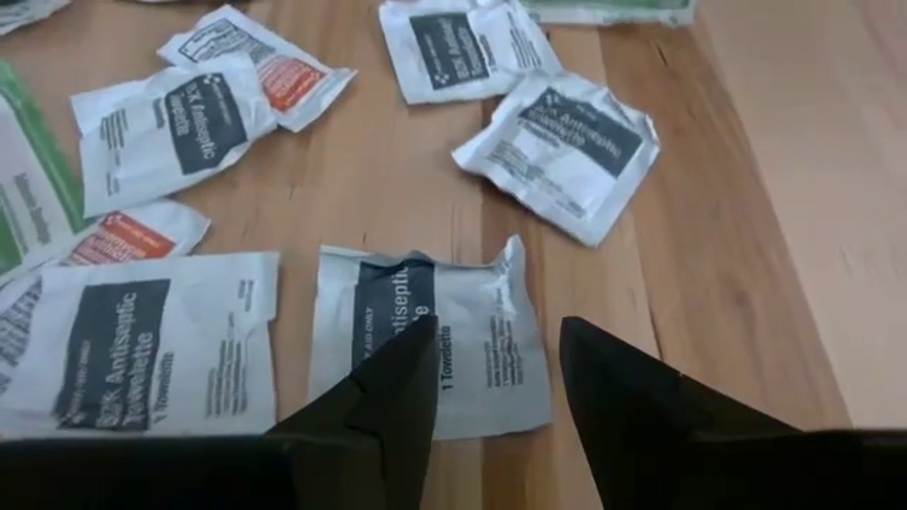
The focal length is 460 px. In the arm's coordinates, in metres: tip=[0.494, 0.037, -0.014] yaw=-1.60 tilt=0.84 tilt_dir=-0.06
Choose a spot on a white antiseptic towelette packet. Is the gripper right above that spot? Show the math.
White antiseptic towelette packet: pixel (475, 347)
Where the gripper would land: (502, 337)
Error right in the picture ≈ -0.006 m
Error up in the picture ≈ -0.003 m
Picture right, in the arm's axes = (cos(yaw), sin(yaw)) = (cos(-1.60), sin(-1.60)) = (-0.029, -1.000)
Picture up, in the arm's axes = (-sin(yaw), cos(yaw)) = (1.000, -0.029)
Move = error right × picture right + error up × picture up = -0.006 × (-0.029, -1.000) + (-0.003) × (1.000, -0.029) = (-0.003, 0.006) m
Target = tip + move = (0.494, 0.037) + (-0.003, 0.006) = (0.491, 0.043) m
Length of the move = √((-0.003)² + 0.006²) = 0.007 m
Lined up (within 0.02 m)? 0.007 < 0.02, so yes
